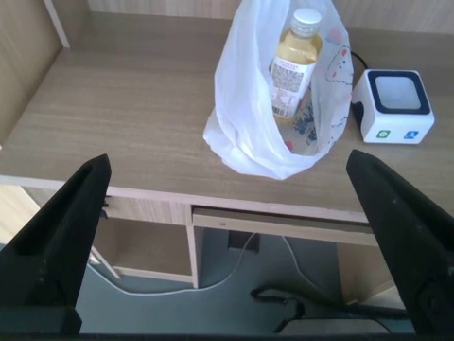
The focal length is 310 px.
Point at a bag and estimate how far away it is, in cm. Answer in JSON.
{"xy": [260, 151], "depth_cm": 39.5}
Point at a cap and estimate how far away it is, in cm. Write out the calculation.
Location: (306, 19)
Edge pixels: (293, 18), (318, 26)
Span in the image = sqrt((318 - 293)**2 + (26 - 18)**2) = 26 px
Real span ~ 3.4 cm
Depth = focal length * real span / span in the image = 310 * 3.4 / 26 = 40.5 cm
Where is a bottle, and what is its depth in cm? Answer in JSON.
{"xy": [294, 62], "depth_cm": 43.0}
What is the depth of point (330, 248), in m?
1.13
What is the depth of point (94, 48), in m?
0.64
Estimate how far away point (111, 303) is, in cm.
103.4
